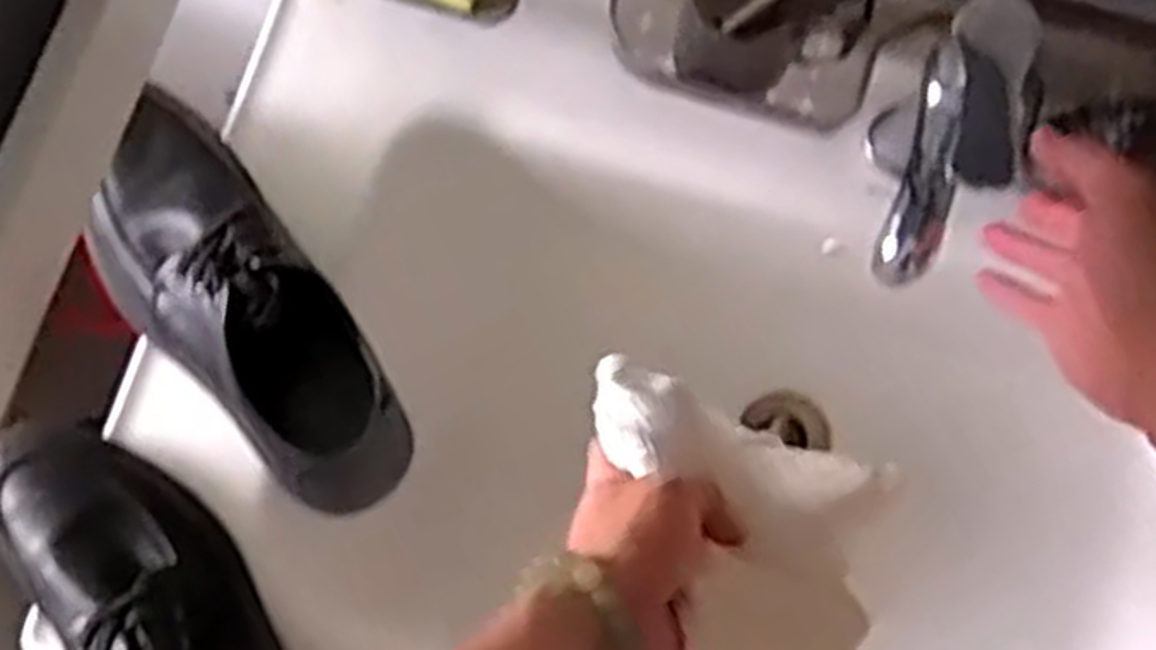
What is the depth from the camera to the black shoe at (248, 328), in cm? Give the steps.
Opposite edges: (115, 148), (376, 505)
Physical size across the view ≈ 23.8 cm
Apparent size = √((376 − 115)² + (505 − 148)²) = 442 px
Focal length ≈ 1320 px
Distance from the camera = focal length × physical size / apparent size = 1320 × 23.8 / 442 = 71.1 cm
